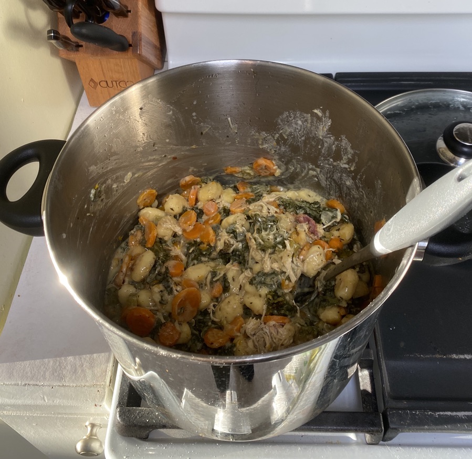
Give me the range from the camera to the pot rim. 0.373 meters
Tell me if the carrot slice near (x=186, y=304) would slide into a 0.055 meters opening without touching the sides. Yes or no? Yes
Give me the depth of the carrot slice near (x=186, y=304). 0.542 meters
